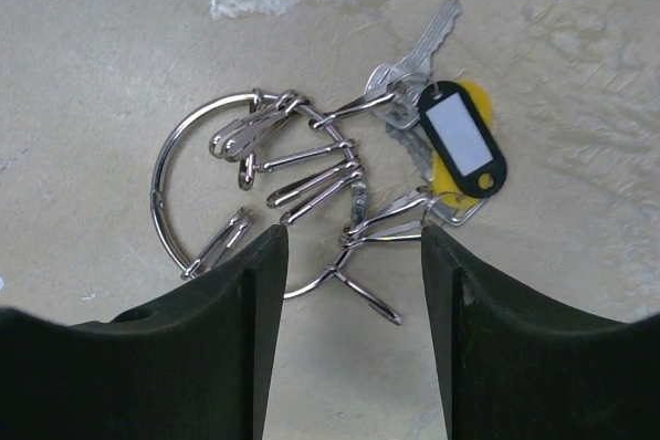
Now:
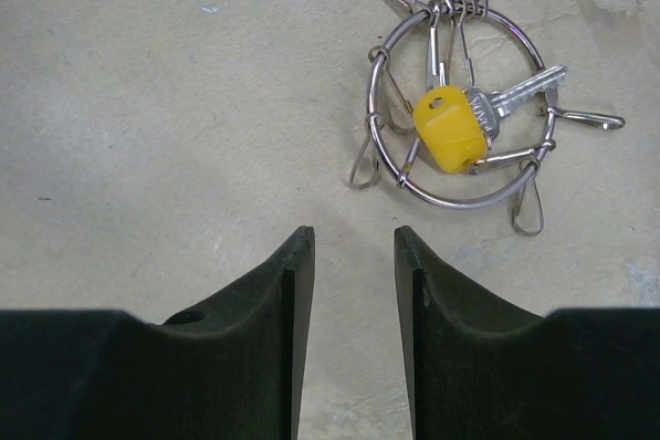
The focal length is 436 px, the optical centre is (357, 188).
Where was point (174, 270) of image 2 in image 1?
out of view
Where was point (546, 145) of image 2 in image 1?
hidden
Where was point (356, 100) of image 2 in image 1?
hidden
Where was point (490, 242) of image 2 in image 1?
hidden
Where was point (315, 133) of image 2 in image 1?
hidden
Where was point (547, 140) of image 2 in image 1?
hidden
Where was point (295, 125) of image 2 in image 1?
hidden
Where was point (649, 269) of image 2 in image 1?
hidden
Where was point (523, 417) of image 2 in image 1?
on the gripper
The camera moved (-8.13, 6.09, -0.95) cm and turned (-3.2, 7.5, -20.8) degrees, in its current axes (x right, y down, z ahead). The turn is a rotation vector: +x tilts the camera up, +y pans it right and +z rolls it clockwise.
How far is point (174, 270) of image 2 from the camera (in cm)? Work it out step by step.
In image 1: out of view, so can't triangulate
Depth ≈ 19.4 cm
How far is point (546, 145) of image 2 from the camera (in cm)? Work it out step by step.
In image 1: hidden, so can't triangulate
Depth ≈ 19.3 cm
